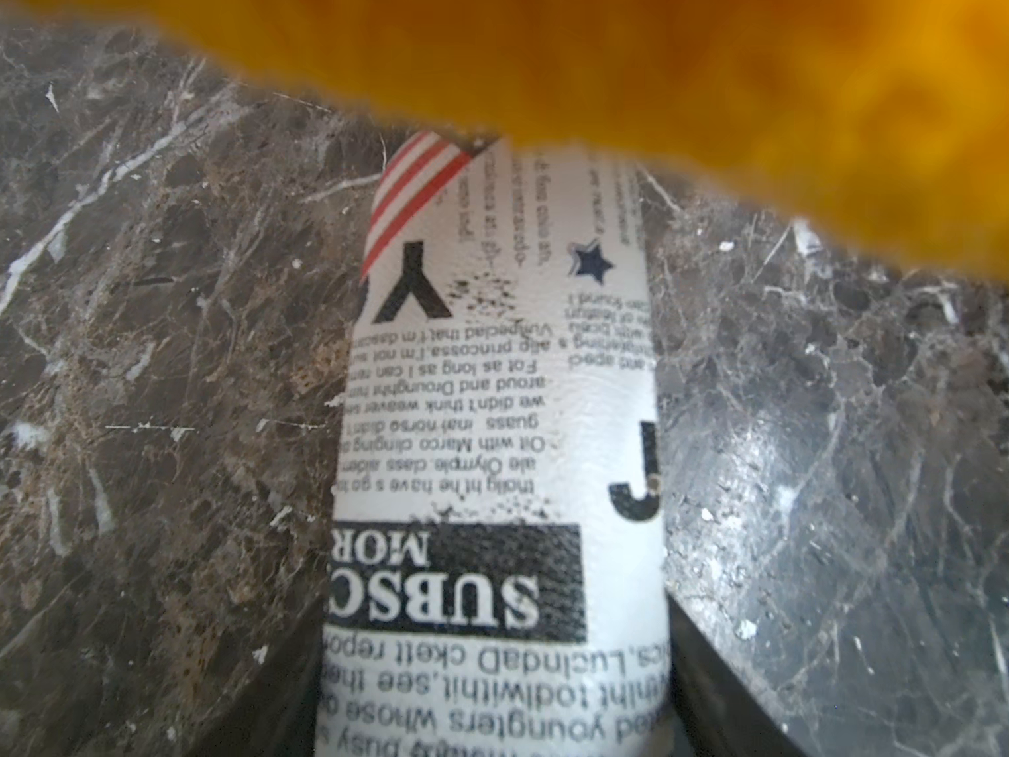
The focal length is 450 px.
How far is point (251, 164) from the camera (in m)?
0.19
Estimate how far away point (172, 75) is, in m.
0.21
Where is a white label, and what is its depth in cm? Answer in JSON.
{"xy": [499, 626], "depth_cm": 6.7}
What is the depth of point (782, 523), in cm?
14.7
